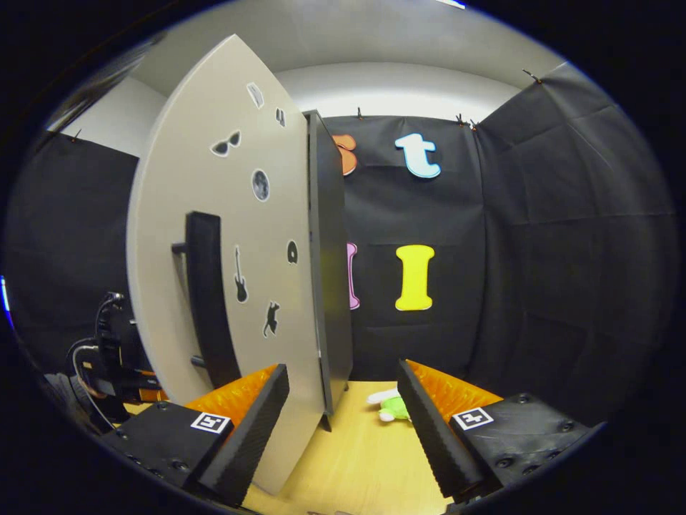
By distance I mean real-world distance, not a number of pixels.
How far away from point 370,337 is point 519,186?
0.82 meters

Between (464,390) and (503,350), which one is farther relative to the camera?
(503,350)

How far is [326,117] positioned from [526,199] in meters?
0.88

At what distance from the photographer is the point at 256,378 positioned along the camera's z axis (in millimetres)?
112

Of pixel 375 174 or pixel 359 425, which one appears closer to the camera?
pixel 359 425

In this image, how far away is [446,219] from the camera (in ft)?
2.48

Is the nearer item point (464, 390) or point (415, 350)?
point (464, 390)

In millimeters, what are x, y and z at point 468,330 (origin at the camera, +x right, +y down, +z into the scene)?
(481, 314, 745)

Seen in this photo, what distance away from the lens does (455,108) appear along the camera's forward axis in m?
0.80

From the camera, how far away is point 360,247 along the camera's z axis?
80.9cm

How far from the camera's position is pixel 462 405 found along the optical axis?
0.07 meters

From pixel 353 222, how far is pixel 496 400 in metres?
0.78

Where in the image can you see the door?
[217,236]

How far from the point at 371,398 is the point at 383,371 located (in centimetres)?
26.5

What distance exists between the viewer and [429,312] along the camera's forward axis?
2.536 feet

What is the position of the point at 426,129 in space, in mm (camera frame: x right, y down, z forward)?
(350, -608, 775)

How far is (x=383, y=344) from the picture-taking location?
806 mm

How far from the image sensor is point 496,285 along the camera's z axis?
696 mm
